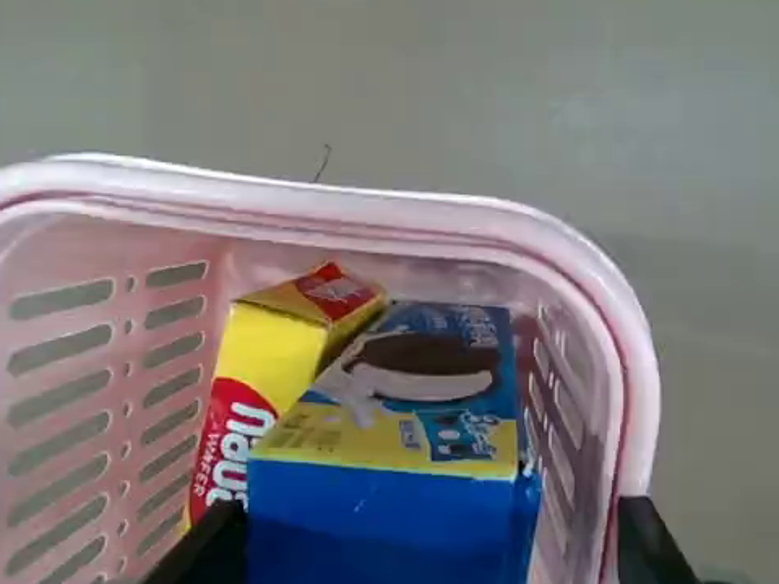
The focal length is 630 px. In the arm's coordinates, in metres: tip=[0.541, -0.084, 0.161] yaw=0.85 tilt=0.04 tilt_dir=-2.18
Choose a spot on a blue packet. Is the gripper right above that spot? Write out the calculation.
Blue packet: pixel (388, 537)
Where the gripper would land: (438, 501)
Offset right in the image ≈ -0.009 m
Offset up in the image ≈ 0.001 m
Image right, in the arm's axes = (cos(yaw), sin(yaw)) = (cos(0.85), sin(0.85)) = (0.660, 0.751)
Image up, in the arm's axes = (-sin(yaw), cos(yaw)) = (-0.751, 0.660)
Move = offset right × image right + offset up × image up = -0.009 × (0.660, 0.751) + 0.001 × (-0.751, 0.660) = (-0.007, -0.006) m
Target = tip + move = (0.541, -0.084) + (-0.007, -0.006) = (0.534, -0.090) m
Distance to move = √((-0.007)² + (-0.006)²) = 0.009 m
Lined up (within 0.02 m)? 0.009 < 0.02, so yes
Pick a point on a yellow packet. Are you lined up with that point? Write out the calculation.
Yellow packet: pixel (260, 393)
Where the gripper would land: (438, 501)
Offset right in the image ≈ -0.070 m
Offset up in the image ≈ 0.008 m
Image right, in the arm's axes = (cos(yaw), sin(yaw)) = (cos(0.85), sin(0.85)) = (0.660, 0.751)
Image up, in the arm's axes = (-sin(yaw), cos(yaw)) = (-0.751, 0.660)
Move = offset right × image right + offset up × image up = -0.070 × (0.660, 0.751) + 0.008 × (-0.751, 0.660) = (-0.052, -0.047) m
Target = tip + move = (0.541, -0.084) + (-0.052, -0.047) = (0.489, -0.131) m
Distance to move = √((-0.052)² + (-0.047)²) = 0.070 m
Lined up (within 0.02 m)? 0.070 ≥ 0.02, so no
